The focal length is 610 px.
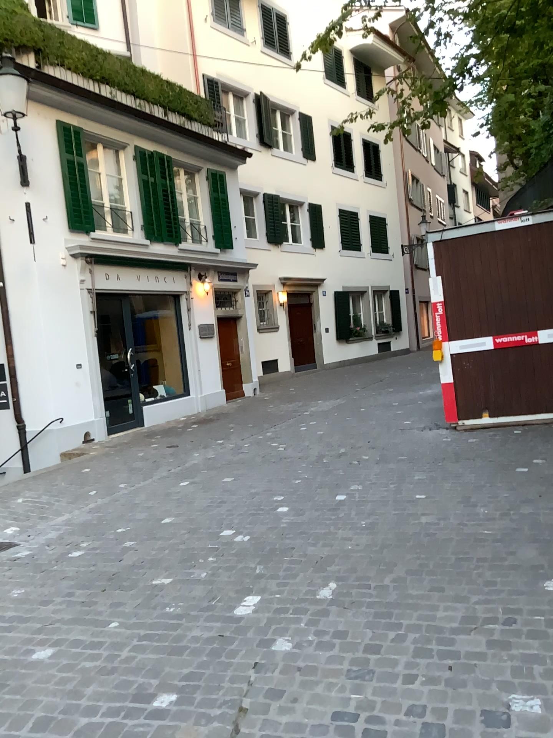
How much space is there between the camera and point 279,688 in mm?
2447

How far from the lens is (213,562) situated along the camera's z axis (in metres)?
3.98

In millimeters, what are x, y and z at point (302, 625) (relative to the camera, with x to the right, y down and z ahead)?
(130, 1264, 2934)

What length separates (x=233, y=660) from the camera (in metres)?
2.69

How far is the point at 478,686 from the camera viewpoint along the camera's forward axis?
2312 millimetres

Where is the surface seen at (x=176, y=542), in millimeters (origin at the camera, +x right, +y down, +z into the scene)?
(-726, 1320, 4477)

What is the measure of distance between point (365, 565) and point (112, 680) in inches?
62.8

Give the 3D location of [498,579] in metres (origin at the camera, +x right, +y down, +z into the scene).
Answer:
(1.17, 1.14, 3.22)

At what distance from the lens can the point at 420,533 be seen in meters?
4.07

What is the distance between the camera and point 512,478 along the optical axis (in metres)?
4.84

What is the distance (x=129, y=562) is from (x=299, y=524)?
1.25 meters

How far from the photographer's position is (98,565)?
13.7ft

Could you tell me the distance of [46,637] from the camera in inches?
124

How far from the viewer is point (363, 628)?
2840 millimetres
